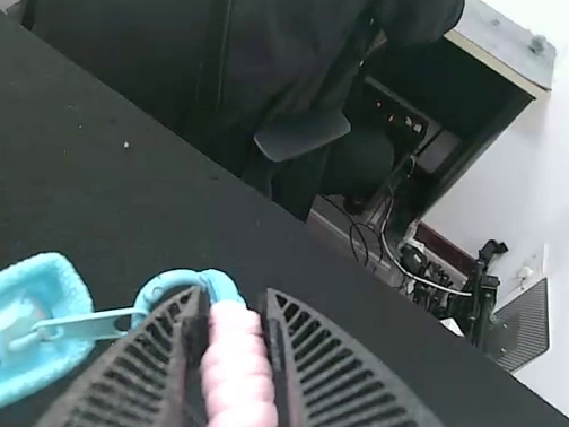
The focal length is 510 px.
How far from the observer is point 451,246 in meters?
1.453

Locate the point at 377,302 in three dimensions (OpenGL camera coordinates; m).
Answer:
(0.079, -0.075, -0.434)

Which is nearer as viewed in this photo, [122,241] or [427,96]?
[122,241]

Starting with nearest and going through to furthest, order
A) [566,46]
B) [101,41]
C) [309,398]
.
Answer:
[309,398] → [101,41] → [566,46]

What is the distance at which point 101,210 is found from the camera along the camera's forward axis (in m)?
0.385

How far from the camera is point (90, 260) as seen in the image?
0.352 m

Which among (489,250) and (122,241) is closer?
(122,241)

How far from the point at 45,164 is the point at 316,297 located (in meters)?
0.236

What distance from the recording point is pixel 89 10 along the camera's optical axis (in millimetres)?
617

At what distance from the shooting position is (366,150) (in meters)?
1.190

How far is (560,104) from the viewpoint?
124.4 cm

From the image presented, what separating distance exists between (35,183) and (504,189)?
4.192 feet

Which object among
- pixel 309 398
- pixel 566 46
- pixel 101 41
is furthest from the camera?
pixel 566 46

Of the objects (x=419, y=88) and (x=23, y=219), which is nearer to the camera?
(x=23, y=219)

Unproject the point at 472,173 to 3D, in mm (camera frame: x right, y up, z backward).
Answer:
(518, 110, -1425)

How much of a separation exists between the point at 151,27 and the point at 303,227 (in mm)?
315

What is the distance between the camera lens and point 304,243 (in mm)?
447

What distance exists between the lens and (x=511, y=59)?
3.603ft

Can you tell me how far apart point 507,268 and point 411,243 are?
268mm

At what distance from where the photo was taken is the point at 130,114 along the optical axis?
0.473m

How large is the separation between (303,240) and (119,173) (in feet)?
0.542

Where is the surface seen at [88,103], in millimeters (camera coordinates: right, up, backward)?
(-177, 99, -461)
